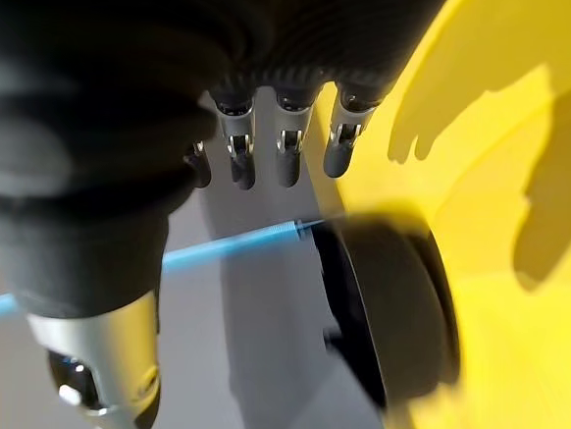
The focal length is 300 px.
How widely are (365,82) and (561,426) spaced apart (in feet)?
0.68

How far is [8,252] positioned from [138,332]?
0.115ft

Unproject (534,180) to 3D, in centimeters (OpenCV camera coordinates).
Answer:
(11.9, -1.6, 15.0)

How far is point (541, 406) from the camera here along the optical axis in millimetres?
168

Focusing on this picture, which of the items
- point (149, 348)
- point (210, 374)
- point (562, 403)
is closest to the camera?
point (149, 348)

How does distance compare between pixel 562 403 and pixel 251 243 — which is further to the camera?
pixel 251 243

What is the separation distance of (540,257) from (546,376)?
0.221ft

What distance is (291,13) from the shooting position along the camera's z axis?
0.06 meters

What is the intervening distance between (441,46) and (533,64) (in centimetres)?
6.5

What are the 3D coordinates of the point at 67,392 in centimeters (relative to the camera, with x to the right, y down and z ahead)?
(-6.0, 4.9, 7.6)

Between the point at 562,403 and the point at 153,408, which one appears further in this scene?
the point at 562,403

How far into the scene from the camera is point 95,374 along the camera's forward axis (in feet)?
0.24

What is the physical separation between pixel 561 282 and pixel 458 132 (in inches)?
3.86

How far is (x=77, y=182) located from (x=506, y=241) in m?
0.17

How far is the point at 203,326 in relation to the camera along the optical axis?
0.69m

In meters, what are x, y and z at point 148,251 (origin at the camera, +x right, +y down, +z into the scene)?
(-0.033, 0.009, 0.069)

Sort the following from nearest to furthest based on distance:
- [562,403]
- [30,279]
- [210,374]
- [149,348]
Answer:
[30,279] → [149,348] → [562,403] → [210,374]

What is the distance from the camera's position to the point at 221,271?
0.73 meters

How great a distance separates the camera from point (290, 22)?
66mm

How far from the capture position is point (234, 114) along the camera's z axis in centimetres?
12.7

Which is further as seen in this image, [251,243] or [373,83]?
[251,243]

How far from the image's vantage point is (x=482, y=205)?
0.17 metres

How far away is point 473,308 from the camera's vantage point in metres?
0.18
